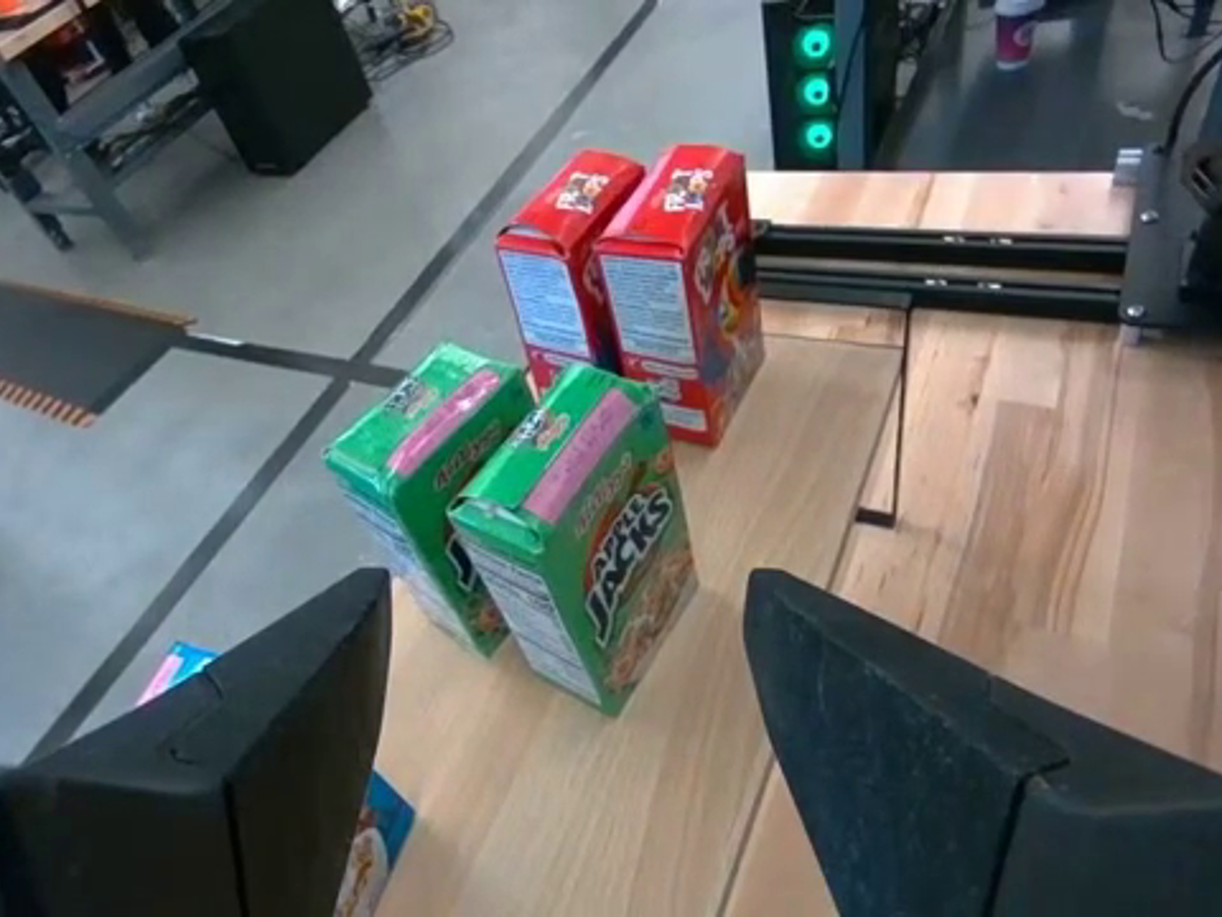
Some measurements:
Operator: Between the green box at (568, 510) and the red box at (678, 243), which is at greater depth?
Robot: the red box
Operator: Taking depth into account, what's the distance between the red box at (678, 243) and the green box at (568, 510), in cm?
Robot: 13.5 centimeters
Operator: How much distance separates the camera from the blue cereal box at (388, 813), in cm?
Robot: 31.1 centimeters
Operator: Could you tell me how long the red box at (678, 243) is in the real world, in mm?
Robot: 134 millimeters
